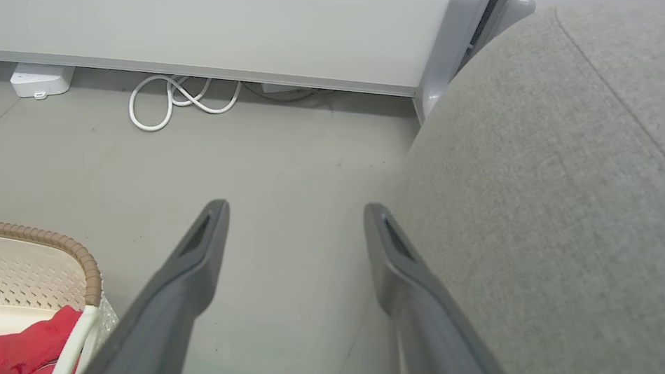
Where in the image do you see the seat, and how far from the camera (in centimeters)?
[588, 190], 14.6 centimeters

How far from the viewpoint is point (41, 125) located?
0.538m

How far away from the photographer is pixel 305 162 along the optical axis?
0.567 metres

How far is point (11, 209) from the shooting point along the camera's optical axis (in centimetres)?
43.1

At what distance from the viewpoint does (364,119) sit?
0.658 meters

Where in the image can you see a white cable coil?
(174, 98)

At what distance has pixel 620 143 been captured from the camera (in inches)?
5.77

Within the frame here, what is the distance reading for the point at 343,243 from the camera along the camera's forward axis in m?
0.481

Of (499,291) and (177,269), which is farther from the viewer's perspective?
(499,291)

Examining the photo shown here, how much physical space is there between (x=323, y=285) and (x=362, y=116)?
0.351m

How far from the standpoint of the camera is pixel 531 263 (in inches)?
6.11

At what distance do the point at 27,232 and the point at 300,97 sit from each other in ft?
1.653

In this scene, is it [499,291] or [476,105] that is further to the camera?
[476,105]

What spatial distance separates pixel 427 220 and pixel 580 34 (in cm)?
14.3

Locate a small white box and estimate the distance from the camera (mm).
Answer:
[38, 78], 567 mm

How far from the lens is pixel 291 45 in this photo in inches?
21.37

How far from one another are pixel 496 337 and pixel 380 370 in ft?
0.854

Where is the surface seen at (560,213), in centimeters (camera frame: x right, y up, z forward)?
(9.6, -1.1, 15.1)

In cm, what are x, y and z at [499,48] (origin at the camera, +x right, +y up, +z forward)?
(11.4, 9.5, 24.7)
